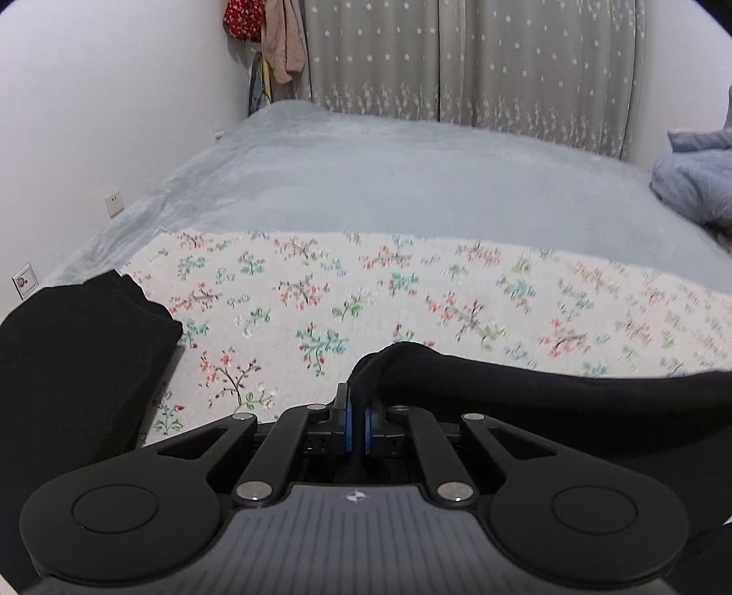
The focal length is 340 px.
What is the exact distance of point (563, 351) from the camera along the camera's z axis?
0.897 feet

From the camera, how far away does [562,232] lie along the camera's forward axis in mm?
443

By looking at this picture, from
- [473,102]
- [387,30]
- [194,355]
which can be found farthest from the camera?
[473,102]

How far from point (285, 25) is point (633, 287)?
211.8cm

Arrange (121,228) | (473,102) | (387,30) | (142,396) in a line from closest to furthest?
1. (142,396)
2. (121,228)
3. (387,30)
4. (473,102)

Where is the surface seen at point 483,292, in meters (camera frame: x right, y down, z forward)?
(0.129, -0.021, 0.332)

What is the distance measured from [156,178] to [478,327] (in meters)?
1.516

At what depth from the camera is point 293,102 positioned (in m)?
1.070

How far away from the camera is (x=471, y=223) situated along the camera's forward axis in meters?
0.449

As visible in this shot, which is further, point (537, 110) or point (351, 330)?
point (537, 110)

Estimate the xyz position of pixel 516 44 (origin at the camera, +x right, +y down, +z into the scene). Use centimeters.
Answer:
(92.3, -155.5, 134.8)

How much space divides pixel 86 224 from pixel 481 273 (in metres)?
1.295

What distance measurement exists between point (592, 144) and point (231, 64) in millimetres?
2312

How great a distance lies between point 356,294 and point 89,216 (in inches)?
47.43

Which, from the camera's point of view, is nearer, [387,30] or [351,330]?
[351,330]

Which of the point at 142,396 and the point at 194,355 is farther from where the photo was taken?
the point at 194,355

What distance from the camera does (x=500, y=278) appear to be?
0.348 meters

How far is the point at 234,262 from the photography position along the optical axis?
0.381 metres

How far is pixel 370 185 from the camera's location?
55.2 cm

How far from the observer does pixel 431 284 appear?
1.121 feet

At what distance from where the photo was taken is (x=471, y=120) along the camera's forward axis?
5.614 ft

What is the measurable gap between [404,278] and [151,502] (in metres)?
0.321

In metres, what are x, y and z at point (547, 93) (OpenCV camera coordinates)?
(1.156, -1.327, 1.503)
